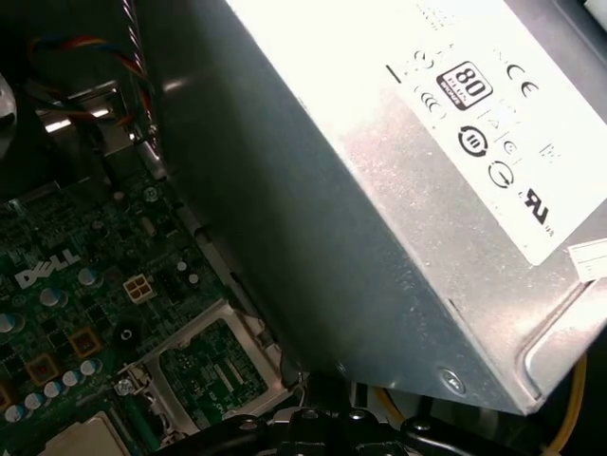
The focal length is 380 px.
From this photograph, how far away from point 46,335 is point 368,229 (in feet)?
0.54

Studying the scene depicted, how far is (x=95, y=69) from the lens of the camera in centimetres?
14.9

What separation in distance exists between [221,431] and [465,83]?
10.1cm

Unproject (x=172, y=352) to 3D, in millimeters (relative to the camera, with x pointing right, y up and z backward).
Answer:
(-62, -57, -178)

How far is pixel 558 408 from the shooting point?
0.19 metres

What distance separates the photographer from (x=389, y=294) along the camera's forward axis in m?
0.07

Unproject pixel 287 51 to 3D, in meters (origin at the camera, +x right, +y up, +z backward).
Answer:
(-0.003, 0.033, -0.069)

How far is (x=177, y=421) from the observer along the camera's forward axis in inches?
6.55

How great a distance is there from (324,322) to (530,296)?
0.07m

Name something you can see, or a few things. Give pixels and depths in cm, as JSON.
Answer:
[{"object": "swung-open metal socket plate", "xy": [212, 370], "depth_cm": 18.1}, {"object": "grey power-supply box", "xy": [379, 190], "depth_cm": 6.5}]

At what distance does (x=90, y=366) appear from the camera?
6.32 inches

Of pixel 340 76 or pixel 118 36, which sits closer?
pixel 340 76

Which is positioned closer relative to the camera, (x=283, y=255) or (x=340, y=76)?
(x=340, y=76)

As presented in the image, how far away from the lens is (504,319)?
0.06 meters

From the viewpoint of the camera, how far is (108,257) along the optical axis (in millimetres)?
183

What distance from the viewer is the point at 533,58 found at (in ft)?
0.28

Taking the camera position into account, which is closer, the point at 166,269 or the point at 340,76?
the point at 340,76

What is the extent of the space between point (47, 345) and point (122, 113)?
109 millimetres
